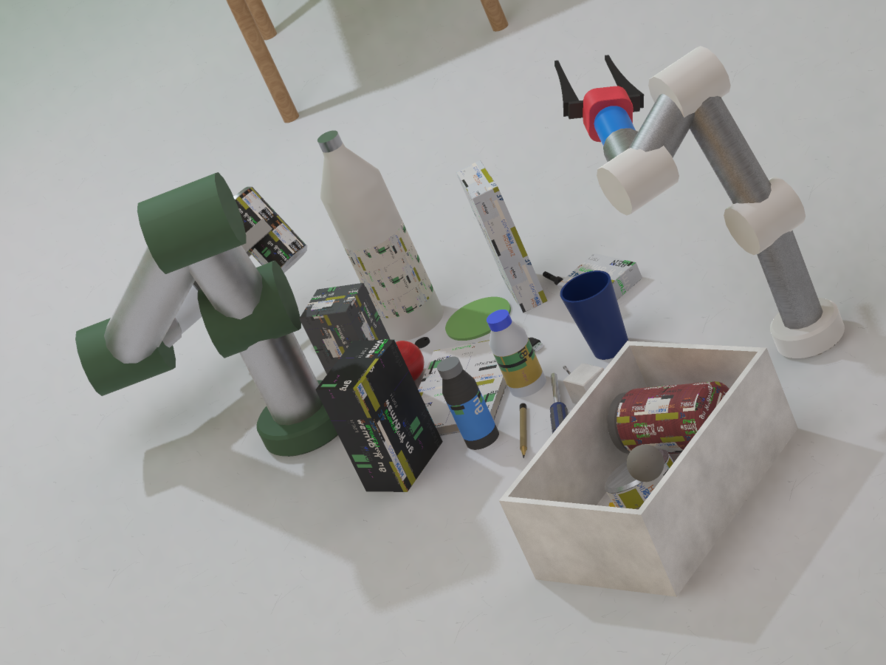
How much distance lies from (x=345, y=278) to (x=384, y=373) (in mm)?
590

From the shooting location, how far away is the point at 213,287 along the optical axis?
3379mm

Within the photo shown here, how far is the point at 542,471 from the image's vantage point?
3.080m

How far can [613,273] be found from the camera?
354.7cm

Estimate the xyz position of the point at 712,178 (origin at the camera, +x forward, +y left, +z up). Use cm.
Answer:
(371.6, -37.8, 21.5)

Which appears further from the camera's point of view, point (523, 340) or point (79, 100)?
point (79, 100)

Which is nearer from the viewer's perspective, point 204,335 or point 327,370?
point 327,370

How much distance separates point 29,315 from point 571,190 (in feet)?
3.035

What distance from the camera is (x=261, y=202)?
3.721m

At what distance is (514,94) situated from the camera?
417.9cm

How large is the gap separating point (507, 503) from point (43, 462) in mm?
986

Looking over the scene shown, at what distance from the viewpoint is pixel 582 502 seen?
314.2 cm

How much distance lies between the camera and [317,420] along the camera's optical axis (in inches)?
138.23

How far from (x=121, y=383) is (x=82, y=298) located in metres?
0.581

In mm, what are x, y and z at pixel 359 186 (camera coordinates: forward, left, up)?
(3554, 111, 195)

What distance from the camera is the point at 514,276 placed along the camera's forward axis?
11.750 feet

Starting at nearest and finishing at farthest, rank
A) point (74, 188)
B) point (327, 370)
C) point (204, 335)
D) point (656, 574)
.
1. point (656, 574)
2. point (327, 370)
3. point (204, 335)
4. point (74, 188)
